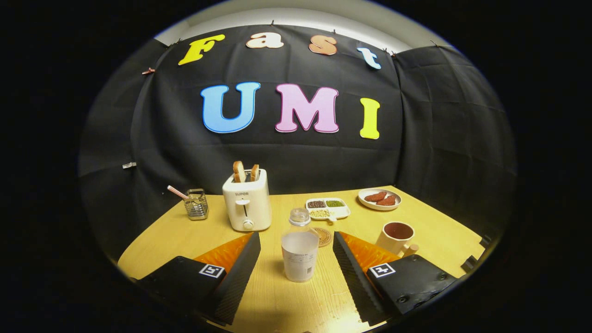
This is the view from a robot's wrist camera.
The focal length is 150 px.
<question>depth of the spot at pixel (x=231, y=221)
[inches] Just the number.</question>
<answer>15.2</answer>
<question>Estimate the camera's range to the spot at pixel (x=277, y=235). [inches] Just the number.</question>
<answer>15.2</answer>
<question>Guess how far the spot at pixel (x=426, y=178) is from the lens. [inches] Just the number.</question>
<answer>32.2</answer>
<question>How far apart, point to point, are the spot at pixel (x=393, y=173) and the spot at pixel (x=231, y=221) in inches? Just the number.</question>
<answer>42.9</answer>
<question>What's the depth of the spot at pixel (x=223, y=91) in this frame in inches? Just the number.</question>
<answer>22.6</answer>
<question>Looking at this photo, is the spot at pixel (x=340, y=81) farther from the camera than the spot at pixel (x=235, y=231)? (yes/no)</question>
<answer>Yes</answer>
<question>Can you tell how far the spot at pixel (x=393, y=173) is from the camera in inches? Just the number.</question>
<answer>38.7</answer>
